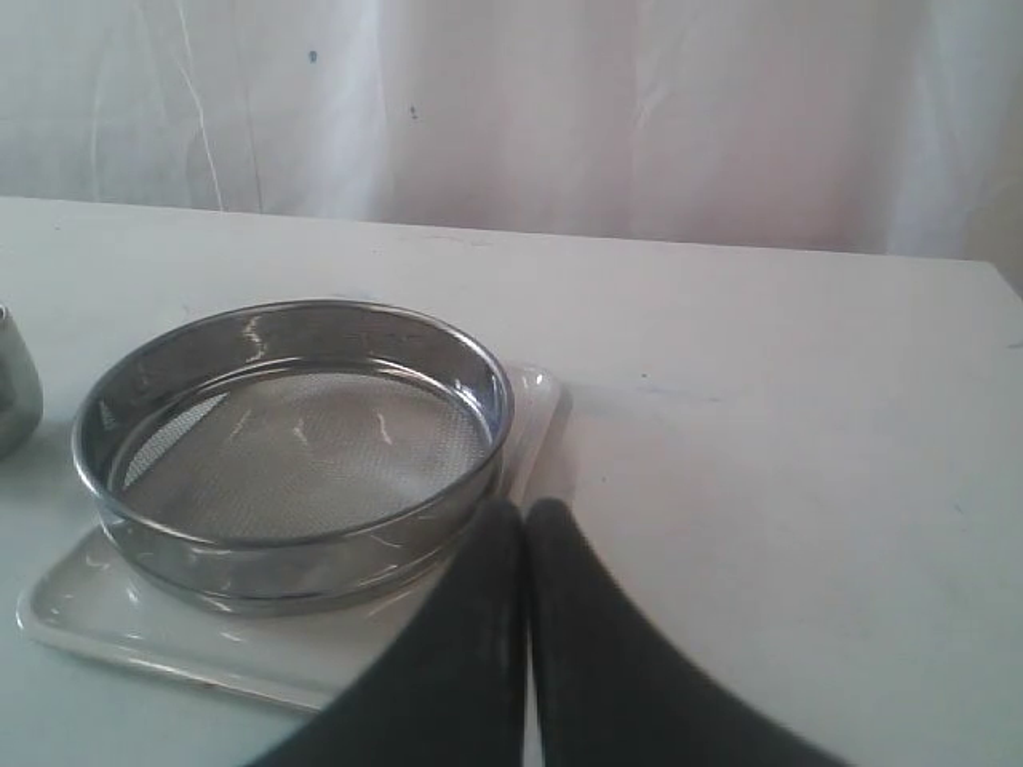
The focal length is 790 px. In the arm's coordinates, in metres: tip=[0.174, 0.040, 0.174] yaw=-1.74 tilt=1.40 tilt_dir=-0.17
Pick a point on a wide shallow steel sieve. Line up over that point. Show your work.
Wide shallow steel sieve: at (282, 456)
Spot straight below the gripper: below the image
Gap right in the image ≈ -0.118 m
Gap up in the image ≈ 0.248 m
Image right, in the arm's axes = (cos(yaw), sin(yaw)) = (cos(-1.74), sin(-1.74)) = (-0.168, -0.986)
Image up, in the arm's axes = (-sin(yaw), cos(yaw)) = (0.986, -0.168)
Move = gap right × image right + gap up × image up = -0.118 × (-0.168, -0.986) + 0.248 × (0.986, -0.168) = (0.264, 0.075) m
Target = tip + move = (0.174, 0.040) + (0.264, 0.075) = (0.438, 0.115) m
Length of the move = √(0.264² + 0.075²) = 0.274 m
Lined up to begin with (within 0.02 m)? 0.274 ≥ 0.02, so no
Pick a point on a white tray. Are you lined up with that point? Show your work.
White tray: at (90, 606)
Spot straight below the gripper: below the image
Gap right in the image ≈ -0.176 m
Gap up in the image ≈ 0.152 m
Image right, in the arm's axes = (cos(yaw), sin(yaw)) = (cos(-1.74), sin(-1.74)) = (-0.168, -0.986)
Image up, in the arm's axes = (-sin(yaw), cos(yaw)) = (0.986, -0.168)
Move = gap right × image right + gap up × image up = -0.176 × (-0.168, -0.986) + 0.152 × (0.986, -0.168) = (0.179, 0.148) m
Target = tip + move = (0.174, 0.040) + (0.179, 0.148) = (0.353, 0.188) m
Length of the move = √(0.179² + 0.148²) = 0.232 m
Lined up (within 0.02 m)? 0.232 ≥ 0.02, so no
